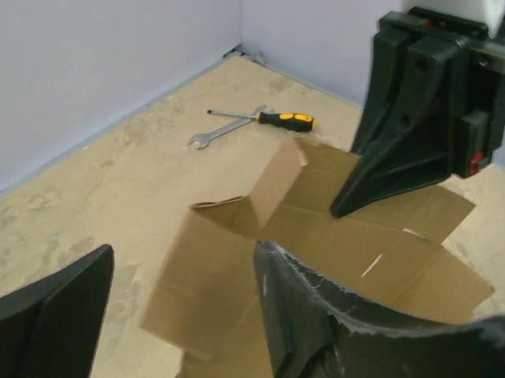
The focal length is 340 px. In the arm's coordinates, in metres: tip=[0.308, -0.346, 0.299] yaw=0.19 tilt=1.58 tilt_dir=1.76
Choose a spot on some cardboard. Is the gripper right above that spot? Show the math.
Cardboard: pixel (375, 250)
Where the gripper would land: (203, 299)
Error right in the image ≈ 0.141 m
Error up in the image ≈ 0.083 m
Image right, in the arm's axes = (cos(yaw), sin(yaw)) = (cos(0.19), sin(0.19)) = (0.982, 0.189)
Image up, in the arm's axes = (-sin(yaw), cos(yaw)) = (-0.189, 0.982)
Move = error right × image right + error up × image up = 0.141 × (0.982, 0.189) + 0.083 × (-0.189, 0.982) = (0.123, 0.108) m
Target = tip + move = (0.308, -0.346) + (0.123, 0.108) = (0.431, -0.238) m
Length of the move = √(0.123² + 0.108²) = 0.164 m
Lined up (within 0.02 m)? 0.164 ≥ 0.02, so no
